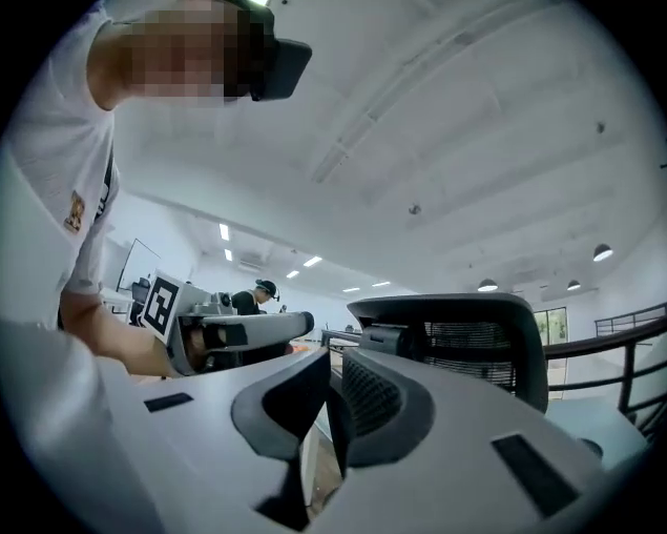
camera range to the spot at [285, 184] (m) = 2.99
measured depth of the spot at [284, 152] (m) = 2.77
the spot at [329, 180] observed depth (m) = 3.34
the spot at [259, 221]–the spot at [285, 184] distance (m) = 0.99
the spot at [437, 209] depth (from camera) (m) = 3.41
